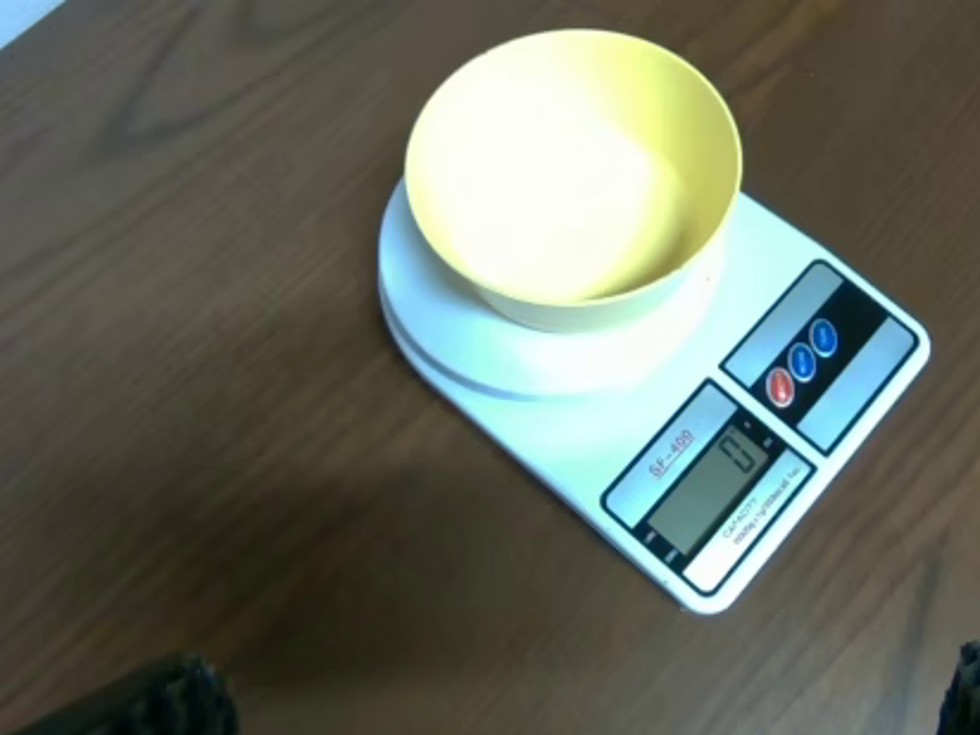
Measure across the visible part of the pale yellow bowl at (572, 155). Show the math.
Actual size ~ 11.4 cm
Edges: (469, 280), (686, 63)
Apparent size = sqrt((686 - 469)**2 + (280 - 63)**2) = 307 px
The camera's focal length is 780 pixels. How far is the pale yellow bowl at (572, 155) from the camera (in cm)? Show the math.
Distance = focal length * actual size / apparent size = 780 * 11.4 / 307 = 29.0 cm
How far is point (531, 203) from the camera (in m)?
0.31
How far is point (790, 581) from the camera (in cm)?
29.7
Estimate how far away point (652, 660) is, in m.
0.29
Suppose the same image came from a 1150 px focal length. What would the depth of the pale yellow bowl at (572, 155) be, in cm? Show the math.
Distance = focal length * actual size / apparent size = 1150 * 11.4 / 307 = 42.7 cm
